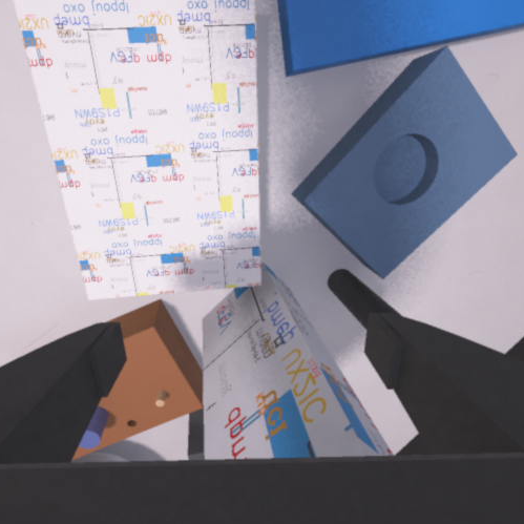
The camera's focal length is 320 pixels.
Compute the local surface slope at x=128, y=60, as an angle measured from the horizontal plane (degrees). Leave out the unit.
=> 0
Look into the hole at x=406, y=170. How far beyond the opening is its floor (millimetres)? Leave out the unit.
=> 13
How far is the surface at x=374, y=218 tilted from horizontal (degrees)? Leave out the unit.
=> 0
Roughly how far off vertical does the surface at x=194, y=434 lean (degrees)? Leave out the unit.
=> 0
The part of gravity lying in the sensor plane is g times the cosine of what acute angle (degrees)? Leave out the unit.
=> 68
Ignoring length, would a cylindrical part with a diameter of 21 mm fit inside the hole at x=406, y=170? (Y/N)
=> Y.
